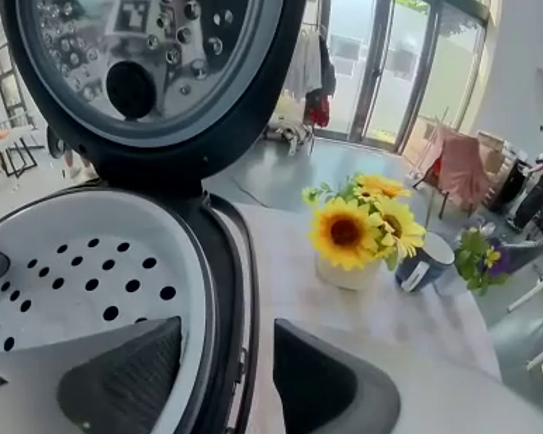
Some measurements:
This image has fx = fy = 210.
1. Which is nearer to the camera, would you say: point <121, 260> or point <245, 162>?
point <121, 260>
2. Which is nearer to the camera, would you say: point <154, 256> or point <335, 63>?
point <154, 256>
3. Which is nearer to the camera, would you say: point <183, 125> or point <322, 55>?
point <183, 125>
4. Straight-line distance, point <335, 63> to point <183, 125>? (Unit: centimeters) Leave out the unit.
328.3
5. Find the distance between point <341, 233> and the camera. (Unit: centimeters) Leave out the unit.
28.9
